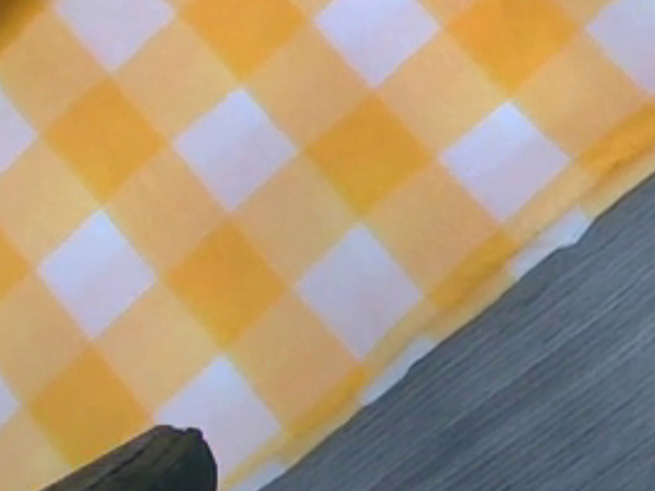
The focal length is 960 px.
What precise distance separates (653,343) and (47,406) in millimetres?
158

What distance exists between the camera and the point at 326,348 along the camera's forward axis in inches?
9.71

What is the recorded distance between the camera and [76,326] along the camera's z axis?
0.27 metres

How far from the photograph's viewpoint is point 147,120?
271 millimetres

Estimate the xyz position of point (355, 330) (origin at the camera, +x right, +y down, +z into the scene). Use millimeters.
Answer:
(7, 22, 245)

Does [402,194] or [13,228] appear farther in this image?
[13,228]

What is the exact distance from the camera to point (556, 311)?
9.46 inches

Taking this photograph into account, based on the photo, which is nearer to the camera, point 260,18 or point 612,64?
point 612,64

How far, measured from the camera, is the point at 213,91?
0.27m

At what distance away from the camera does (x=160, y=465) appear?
13.2cm

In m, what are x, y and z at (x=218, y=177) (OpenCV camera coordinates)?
(-0.027, -0.017, 0.263)

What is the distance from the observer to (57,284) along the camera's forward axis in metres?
0.27

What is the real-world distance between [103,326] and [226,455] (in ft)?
0.16

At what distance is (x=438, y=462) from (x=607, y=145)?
91 mm

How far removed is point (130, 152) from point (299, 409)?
0.08m

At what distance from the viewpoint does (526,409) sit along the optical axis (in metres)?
0.24

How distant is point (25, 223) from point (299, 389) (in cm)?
8.8

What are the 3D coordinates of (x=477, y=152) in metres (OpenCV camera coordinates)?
(0.038, -0.024, 0.245)

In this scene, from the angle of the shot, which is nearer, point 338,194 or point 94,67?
point 338,194

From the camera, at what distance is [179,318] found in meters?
0.26
